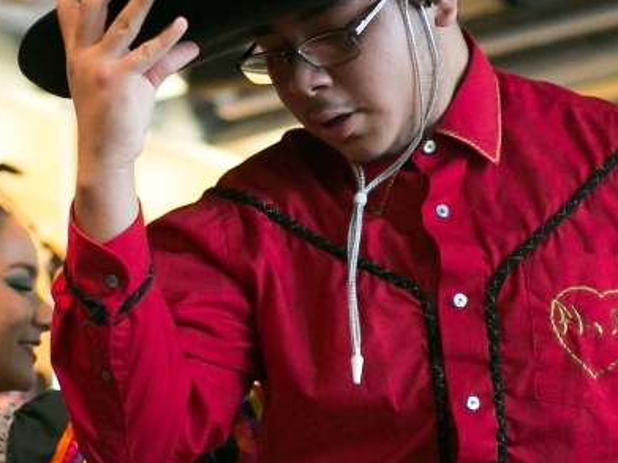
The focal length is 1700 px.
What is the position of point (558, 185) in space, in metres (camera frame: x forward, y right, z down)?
(1.60, 0.23, -0.04)

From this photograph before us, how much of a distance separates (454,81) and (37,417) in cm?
91

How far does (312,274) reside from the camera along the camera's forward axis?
1604 millimetres

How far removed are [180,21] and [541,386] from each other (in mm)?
451

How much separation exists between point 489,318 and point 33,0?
6.13m

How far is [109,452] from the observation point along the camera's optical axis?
1467mm

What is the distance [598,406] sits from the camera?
4.98ft

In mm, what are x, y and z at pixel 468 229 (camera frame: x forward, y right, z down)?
(1574, 146, -1)

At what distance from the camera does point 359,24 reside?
5.05 feet

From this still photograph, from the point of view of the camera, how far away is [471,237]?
1.57 meters

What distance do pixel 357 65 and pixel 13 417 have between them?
967 millimetres

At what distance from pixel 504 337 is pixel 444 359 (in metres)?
0.06

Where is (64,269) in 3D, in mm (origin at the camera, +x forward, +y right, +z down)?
(1433, -207, 32)

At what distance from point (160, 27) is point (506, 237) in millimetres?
368

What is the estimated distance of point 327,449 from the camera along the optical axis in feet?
5.10

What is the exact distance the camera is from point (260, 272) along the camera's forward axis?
1.60m

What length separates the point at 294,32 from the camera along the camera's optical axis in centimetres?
154

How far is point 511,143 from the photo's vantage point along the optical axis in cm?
164
